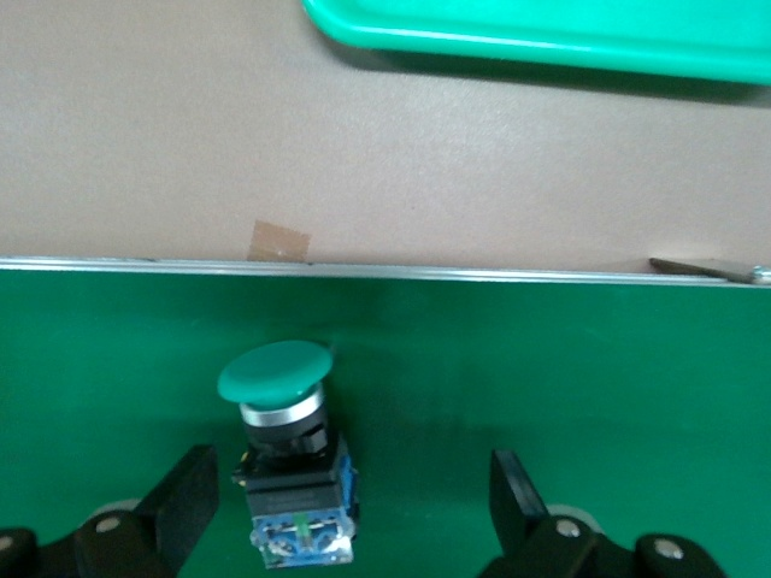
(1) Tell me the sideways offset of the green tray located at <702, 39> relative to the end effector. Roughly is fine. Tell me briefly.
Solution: Looks like 16 centimeters to the right.
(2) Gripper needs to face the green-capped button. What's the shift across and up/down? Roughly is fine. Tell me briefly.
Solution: 3 centimeters to the left and 3 centimeters up.
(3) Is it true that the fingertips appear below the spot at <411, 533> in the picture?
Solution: No.
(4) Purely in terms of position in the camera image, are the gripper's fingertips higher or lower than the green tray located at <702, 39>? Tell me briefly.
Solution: The gripper's fingertips are lower in the camera image.
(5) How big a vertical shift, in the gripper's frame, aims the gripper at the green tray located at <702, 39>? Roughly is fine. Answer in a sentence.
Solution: Go 17 centimeters up.
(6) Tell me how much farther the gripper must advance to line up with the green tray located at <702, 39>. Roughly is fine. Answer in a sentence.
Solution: It's 7 centimeters.
